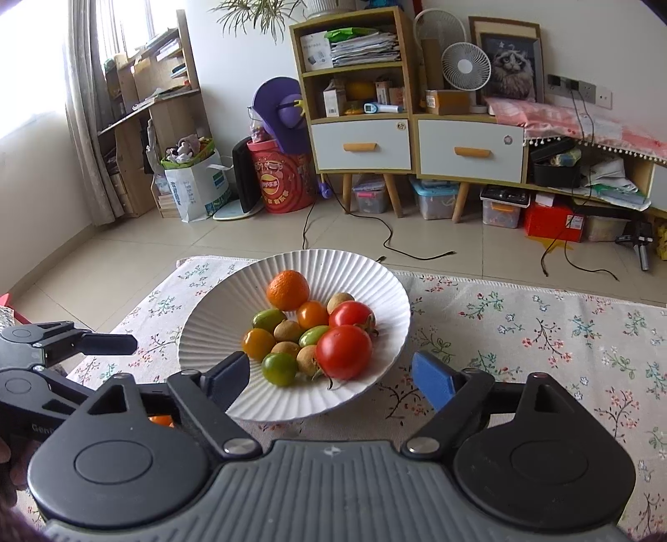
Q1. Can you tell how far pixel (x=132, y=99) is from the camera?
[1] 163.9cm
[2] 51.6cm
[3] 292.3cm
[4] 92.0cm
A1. 1

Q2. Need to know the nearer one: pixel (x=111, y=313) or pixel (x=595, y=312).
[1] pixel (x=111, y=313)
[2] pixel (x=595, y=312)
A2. 2

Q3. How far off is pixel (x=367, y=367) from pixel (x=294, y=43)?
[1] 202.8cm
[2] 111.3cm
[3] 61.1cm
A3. 2

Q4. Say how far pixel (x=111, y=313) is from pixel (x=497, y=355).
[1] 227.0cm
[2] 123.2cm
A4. 2

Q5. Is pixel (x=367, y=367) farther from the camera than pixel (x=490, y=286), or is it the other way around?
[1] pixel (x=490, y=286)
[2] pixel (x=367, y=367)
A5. 1

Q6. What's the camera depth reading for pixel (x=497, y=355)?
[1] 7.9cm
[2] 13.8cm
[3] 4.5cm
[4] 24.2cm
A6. 4

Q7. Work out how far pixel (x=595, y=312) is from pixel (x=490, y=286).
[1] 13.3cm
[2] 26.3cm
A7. 1

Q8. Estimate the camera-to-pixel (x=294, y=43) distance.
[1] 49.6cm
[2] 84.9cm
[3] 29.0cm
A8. 2

